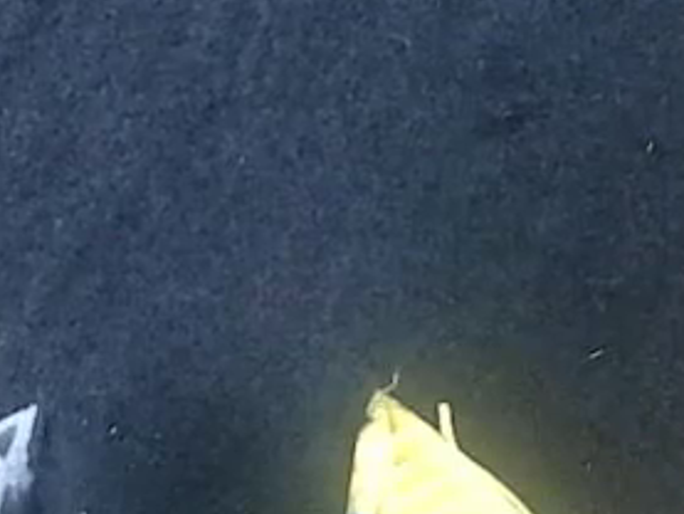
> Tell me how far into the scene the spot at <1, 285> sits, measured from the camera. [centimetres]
16.2 centimetres, roughly.
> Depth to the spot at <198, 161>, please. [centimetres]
The spot at <198, 161> sits about 17.4 centimetres away.
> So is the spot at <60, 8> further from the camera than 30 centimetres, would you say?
no
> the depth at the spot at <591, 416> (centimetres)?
It's 18.2 centimetres away.
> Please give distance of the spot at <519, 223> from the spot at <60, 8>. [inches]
Approximately 3.2 inches.
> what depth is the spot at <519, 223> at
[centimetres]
The spot at <519, 223> sits about 18.6 centimetres away.
